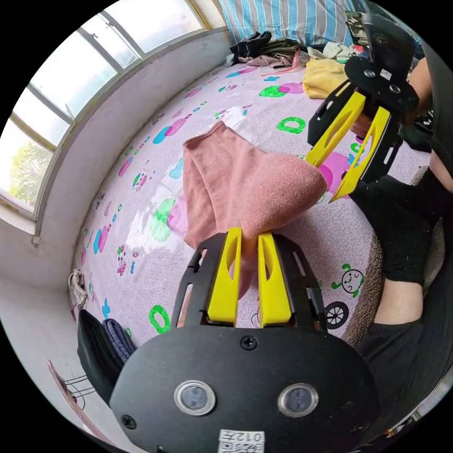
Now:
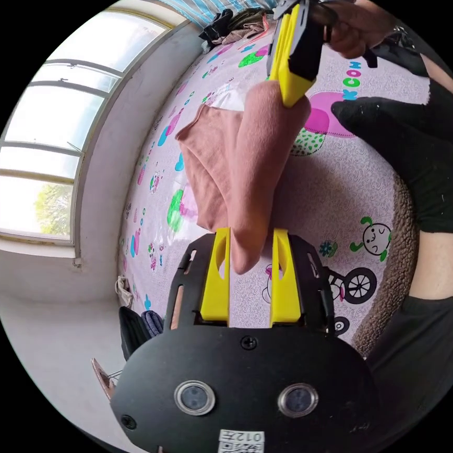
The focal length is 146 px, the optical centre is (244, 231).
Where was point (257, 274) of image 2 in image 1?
[249, 300]
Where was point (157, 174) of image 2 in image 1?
[146, 173]
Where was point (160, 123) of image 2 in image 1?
[160, 120]
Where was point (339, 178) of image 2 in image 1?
[331, 231]
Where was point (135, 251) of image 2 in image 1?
[100, 247]
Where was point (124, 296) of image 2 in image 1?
[78, 293]
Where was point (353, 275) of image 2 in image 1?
[331, 307]
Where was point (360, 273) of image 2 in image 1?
[336, 306]
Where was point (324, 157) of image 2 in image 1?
[323, 211]
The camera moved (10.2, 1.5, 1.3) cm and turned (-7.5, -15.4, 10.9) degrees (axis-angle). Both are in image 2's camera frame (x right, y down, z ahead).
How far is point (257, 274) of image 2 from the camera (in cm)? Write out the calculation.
In image 1: (249, 300)
Lens distortion: too large to triangulate
Depth by eye ~ 32.7 cm
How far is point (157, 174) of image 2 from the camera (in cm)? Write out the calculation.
In image 1: (146, 173)
Lens distortion: too large to triangulate
Depth by eye ~ 74.7 cm
